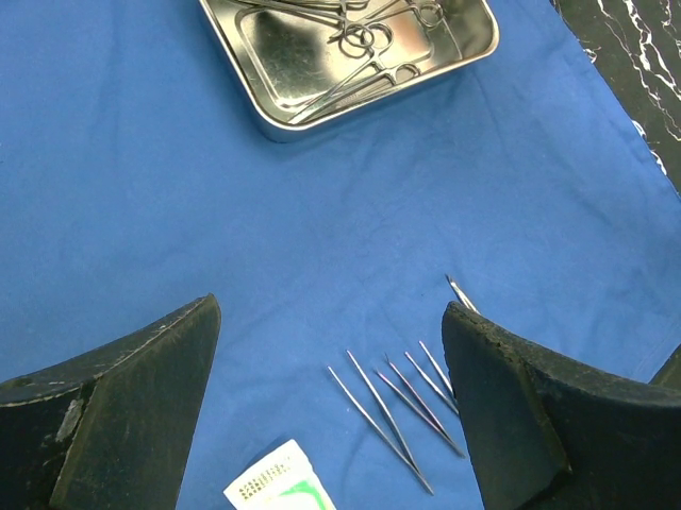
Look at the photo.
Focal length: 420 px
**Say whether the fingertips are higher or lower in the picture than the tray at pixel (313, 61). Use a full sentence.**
The fingertips are lower in the picture.

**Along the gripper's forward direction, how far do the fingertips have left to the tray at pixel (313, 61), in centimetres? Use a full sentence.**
Along the tool axis, the tray at pixel (313, 61) sits beyond the tool tip by 28.0 cm.

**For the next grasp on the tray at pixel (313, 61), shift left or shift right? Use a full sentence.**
To reach the tray at pixel (313, 61), the hand has to go left.

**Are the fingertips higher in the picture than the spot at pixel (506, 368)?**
Yes.

